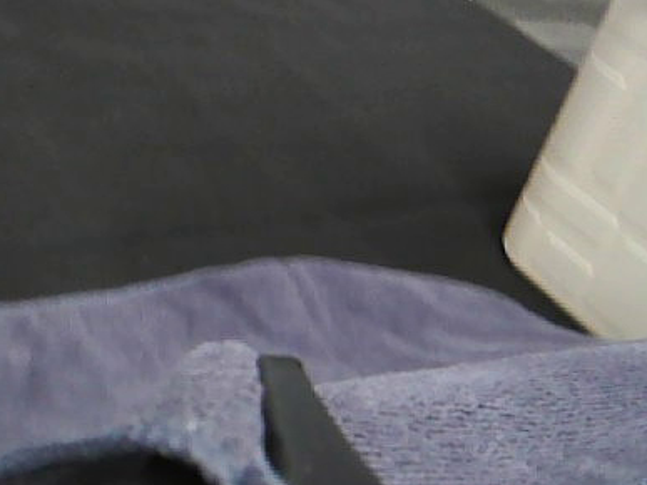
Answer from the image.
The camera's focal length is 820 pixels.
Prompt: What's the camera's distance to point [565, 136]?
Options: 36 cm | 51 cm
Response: 51 cm

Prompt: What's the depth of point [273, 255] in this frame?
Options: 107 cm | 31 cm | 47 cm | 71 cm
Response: 47 cm

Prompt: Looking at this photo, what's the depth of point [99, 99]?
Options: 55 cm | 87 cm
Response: 55 cm

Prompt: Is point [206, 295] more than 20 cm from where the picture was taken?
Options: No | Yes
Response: Yes

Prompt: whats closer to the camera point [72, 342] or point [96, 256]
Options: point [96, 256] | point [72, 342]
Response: point [72, 342]

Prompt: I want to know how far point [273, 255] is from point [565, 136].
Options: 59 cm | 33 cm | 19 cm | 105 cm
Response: 19 cm

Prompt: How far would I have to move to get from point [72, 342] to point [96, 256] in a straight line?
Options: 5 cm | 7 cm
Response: 7 cm

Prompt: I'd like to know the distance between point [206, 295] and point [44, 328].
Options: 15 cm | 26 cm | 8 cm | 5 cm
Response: 8 cm

